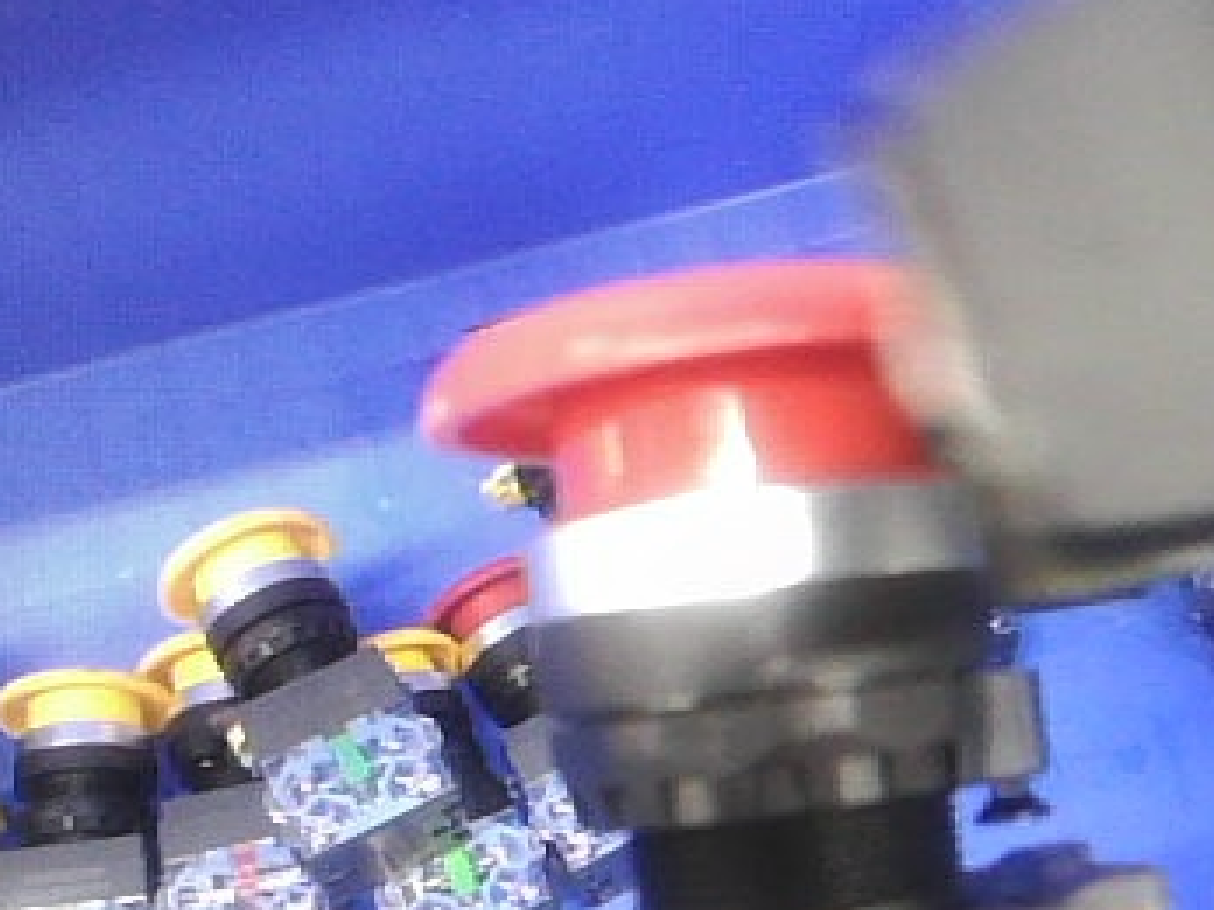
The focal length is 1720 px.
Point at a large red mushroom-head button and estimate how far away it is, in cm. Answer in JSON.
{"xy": [718, 372], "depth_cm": 10.8}
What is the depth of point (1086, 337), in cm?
10.1
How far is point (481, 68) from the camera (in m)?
0.417
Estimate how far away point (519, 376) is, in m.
0.109
